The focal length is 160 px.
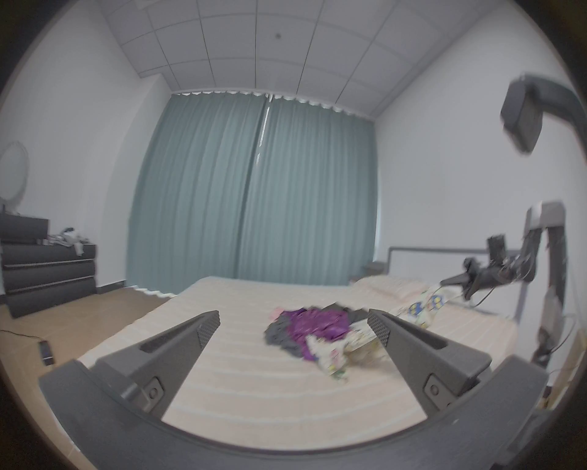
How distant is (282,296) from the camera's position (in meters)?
1.11

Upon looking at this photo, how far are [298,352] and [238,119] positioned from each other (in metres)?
2.44

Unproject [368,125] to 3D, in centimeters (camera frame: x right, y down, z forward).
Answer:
(123.4, -178.6, 211.2)

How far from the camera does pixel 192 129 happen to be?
5.440 ft

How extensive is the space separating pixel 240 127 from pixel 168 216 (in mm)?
1441

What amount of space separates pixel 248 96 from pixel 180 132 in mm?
1086

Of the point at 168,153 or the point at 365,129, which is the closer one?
the point at 168,153

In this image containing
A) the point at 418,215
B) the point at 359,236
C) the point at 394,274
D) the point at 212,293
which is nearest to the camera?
the point at 212,293

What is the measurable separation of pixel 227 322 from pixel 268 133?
208.1 cm

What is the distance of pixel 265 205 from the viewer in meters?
1.80

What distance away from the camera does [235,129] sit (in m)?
1.75

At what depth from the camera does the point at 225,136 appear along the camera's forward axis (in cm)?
173.2

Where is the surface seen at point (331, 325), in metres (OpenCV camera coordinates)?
(0.146, 0.344, 0.543)

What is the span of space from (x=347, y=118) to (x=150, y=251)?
3343 mm

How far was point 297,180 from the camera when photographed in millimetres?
1879

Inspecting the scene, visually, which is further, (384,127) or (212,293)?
(384,127)

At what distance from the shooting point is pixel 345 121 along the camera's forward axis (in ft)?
6.69

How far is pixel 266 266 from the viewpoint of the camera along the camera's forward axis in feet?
5.84

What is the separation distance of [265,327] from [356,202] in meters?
1.88

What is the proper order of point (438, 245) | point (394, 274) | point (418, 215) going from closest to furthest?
point (438, 245) → point (418, 215) → point (394, 274)

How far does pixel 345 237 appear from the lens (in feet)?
6.48

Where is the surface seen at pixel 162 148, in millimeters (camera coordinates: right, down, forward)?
(-1740, -1150, 1578)
